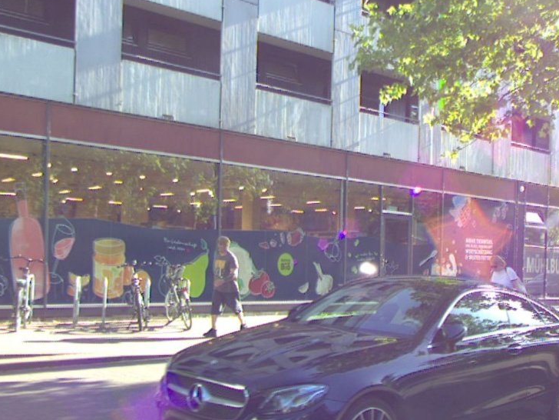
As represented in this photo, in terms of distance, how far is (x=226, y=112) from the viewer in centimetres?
1946

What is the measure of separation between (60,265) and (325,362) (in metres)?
10.0

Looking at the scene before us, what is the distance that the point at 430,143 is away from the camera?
24.9 metres

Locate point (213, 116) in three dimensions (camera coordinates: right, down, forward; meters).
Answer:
(-1.66, -2.22, 19.19)

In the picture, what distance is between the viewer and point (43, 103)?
13940mm

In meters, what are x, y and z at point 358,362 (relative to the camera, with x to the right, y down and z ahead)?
(0.54, 1.01, 5.18)

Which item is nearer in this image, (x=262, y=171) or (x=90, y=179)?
(x=262, y=171)

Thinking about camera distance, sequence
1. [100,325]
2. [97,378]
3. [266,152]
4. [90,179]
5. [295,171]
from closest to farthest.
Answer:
[97,378] < [100,325] < [266,152] < [295,171] < [90,179]

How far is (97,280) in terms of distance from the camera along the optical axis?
1452cm

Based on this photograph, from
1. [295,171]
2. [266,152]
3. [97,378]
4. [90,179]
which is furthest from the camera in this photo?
[90,179]

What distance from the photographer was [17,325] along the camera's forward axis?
1208cm

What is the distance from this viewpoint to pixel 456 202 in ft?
73.0

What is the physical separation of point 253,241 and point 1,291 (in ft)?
19.1

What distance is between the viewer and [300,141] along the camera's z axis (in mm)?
18216

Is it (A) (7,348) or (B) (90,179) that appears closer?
(A) (7,348)

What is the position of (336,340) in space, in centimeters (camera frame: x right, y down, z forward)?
(41, 90, 543)

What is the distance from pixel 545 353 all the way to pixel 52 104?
34.1 ft

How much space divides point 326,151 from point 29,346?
1019cm

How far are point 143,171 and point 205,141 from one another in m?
3.44

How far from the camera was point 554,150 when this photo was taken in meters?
30.2

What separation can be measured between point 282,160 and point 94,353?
858cm

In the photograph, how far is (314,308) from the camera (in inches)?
272
